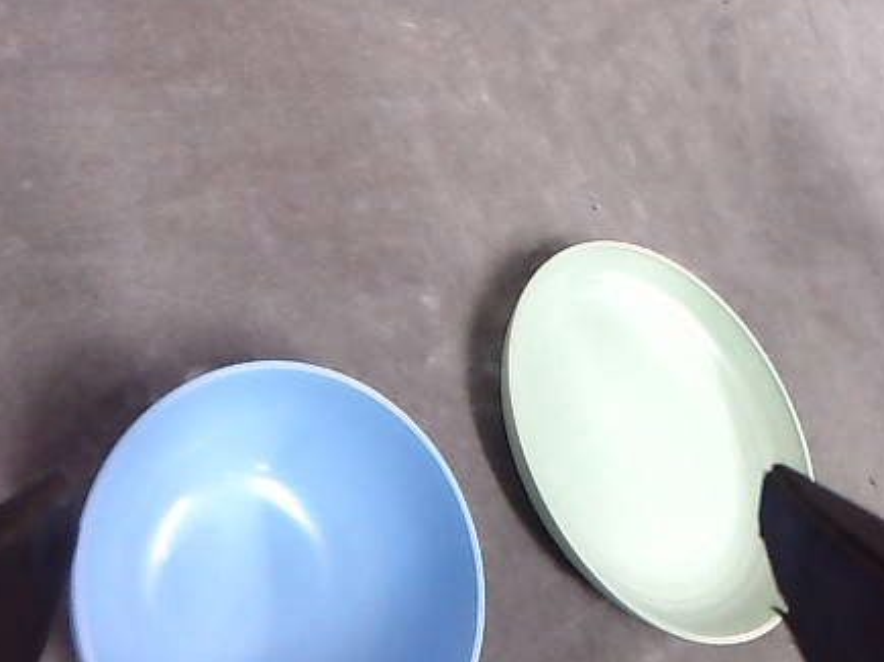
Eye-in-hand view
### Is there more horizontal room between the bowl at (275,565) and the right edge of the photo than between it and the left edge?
yes

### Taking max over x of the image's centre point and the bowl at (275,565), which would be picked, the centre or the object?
the centre

